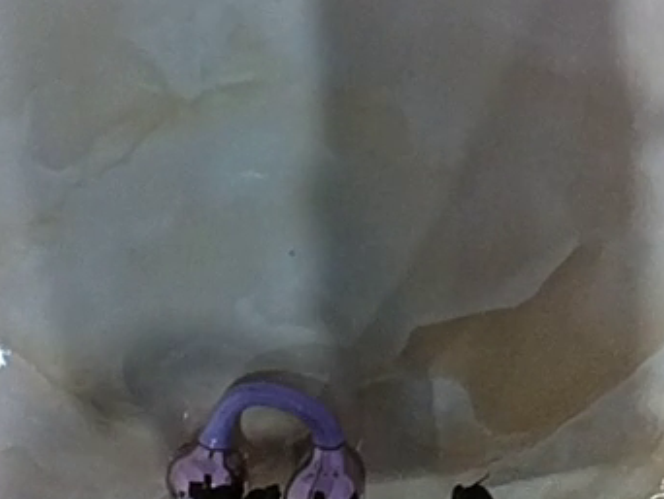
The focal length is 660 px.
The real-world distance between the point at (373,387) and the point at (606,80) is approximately 54 mm.
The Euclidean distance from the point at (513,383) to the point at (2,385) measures 82 mm.
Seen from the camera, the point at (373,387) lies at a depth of 97 mm.
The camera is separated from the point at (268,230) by 87 mm.
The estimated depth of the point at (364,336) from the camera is 93 mm.
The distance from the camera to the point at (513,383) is 97 mm.
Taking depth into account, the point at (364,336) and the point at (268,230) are 21 mm apart.
